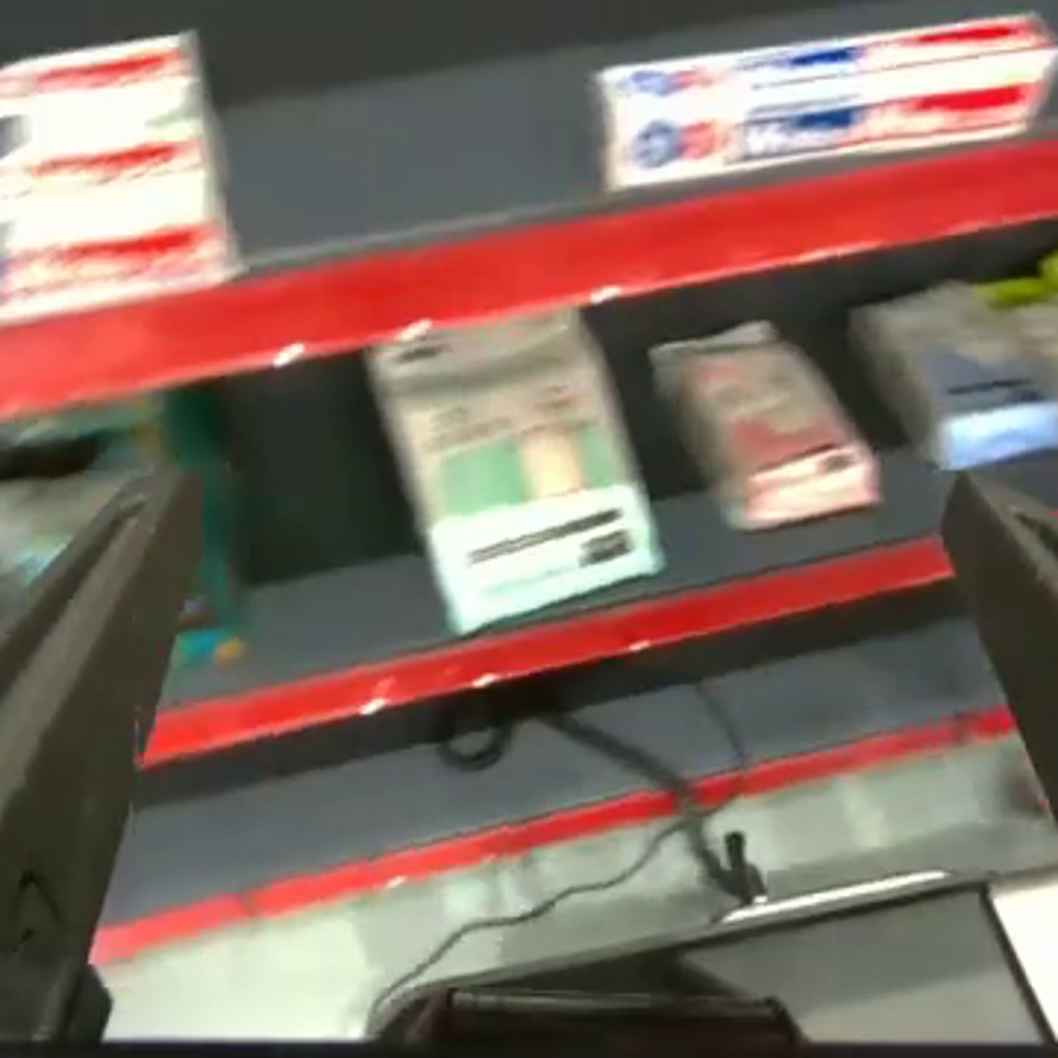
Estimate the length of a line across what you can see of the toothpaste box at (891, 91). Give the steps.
Real size ≈ 20.5 cm
Edges: (606, 129), (1057, 69)
Size in the image = √((1057 - 606)² + (129 - 69)²) = 455 px
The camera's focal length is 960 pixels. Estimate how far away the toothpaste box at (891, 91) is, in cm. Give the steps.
Depth = focal length · real size / size in the image = 960 · 20.5 / 455 = 43.3 cm
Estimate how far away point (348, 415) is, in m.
0.898
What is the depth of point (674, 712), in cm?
114.2
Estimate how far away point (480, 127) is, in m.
0.468
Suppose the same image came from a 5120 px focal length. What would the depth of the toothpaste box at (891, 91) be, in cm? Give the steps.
Depth = focal length · real size / size in the image = 5120 · 20.5 / 455 = 230.7 cm
